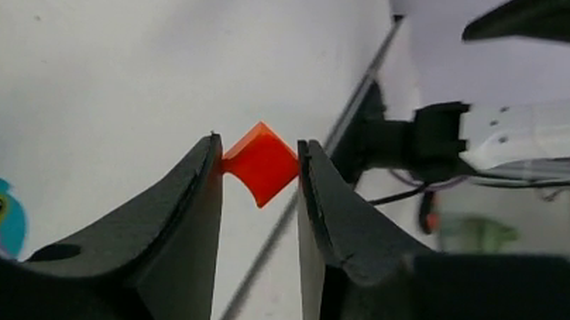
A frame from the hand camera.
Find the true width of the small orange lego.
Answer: That'd be about 0.7 inches.
